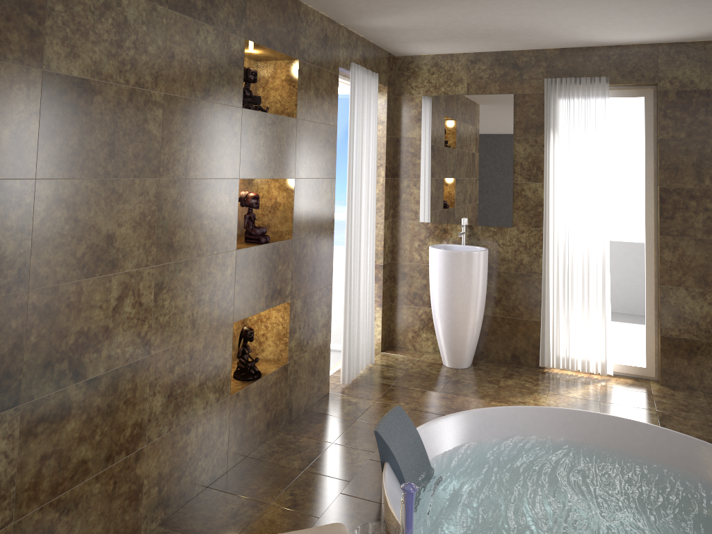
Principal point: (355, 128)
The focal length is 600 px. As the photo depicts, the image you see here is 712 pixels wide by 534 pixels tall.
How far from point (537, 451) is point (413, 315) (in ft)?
6.74

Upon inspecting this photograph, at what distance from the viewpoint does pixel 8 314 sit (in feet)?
6.11

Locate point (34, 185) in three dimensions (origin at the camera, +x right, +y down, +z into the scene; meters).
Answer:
(-1.04, 0.18, 1.94)

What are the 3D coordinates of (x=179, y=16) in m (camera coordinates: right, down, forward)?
(-0.77, -0.49, 2.61)

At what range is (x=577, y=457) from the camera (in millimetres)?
3001

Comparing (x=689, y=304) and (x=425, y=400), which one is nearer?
(x=425, y=400)

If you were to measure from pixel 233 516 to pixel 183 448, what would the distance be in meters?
0.35

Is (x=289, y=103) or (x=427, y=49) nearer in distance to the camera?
(x=289, y=103)

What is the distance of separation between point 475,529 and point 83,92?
2.25 metres

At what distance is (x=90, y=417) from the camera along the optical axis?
7.07 ft

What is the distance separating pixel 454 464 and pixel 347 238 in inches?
64.7

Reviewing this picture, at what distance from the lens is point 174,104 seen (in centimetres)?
257

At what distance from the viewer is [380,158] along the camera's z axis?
5064mm

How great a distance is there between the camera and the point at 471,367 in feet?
15.1

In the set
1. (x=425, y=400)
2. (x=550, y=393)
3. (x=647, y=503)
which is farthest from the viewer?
(x=550, y=393)

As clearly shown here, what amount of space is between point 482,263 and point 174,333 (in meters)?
2.65

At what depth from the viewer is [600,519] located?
2.46m

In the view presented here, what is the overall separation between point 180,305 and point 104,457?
0.62m

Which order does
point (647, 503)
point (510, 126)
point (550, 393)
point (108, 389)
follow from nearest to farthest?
point (108, 389) < point (647, 503) < point (550, 393) < point (510, 126)

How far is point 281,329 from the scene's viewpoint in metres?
3.53

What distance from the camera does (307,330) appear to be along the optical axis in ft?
12.2

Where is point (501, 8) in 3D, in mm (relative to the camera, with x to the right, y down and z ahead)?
(893, -736, 3683)

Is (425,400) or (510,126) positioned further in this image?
(510,126)
